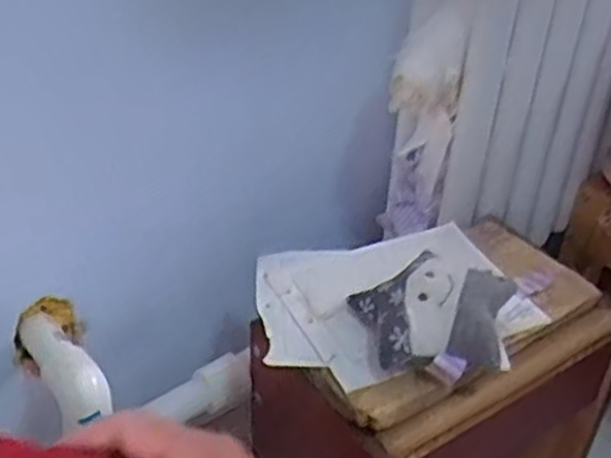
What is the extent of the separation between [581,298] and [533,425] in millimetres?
141

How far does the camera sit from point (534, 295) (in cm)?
72.5

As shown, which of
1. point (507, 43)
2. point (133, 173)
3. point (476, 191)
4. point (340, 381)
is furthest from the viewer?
point (133, 173)

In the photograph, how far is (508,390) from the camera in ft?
2.266

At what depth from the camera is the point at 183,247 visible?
0.930 metres

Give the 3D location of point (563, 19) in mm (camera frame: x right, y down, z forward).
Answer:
(249, -203, 775)

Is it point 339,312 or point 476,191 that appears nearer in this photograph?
point 339,312

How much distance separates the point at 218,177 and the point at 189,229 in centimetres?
7.1

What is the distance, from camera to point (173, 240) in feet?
3.057

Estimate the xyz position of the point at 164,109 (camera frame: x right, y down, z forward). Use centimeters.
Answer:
(-16.1, -13.6, 90.1)

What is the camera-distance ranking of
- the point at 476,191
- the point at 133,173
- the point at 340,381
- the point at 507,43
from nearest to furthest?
the point at 340,381 → the point at 507,43 → the point at 476,191 → the point at 133,173

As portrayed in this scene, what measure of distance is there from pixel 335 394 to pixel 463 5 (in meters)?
0.351

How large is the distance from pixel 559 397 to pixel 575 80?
1.092 ft

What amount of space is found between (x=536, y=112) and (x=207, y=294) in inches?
16.45

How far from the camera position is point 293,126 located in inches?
34.24

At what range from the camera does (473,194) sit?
83.6 centimetres

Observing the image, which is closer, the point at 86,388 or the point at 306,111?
the point at 86,388

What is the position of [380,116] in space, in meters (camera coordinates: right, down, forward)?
(0.078, -0.118, 0.829)

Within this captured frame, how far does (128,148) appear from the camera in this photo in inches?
35.87

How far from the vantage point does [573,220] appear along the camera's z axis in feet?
3.332

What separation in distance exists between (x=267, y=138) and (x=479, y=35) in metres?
0.270

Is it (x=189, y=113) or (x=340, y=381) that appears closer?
(x=340, y=381)

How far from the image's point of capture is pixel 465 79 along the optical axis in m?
0.743
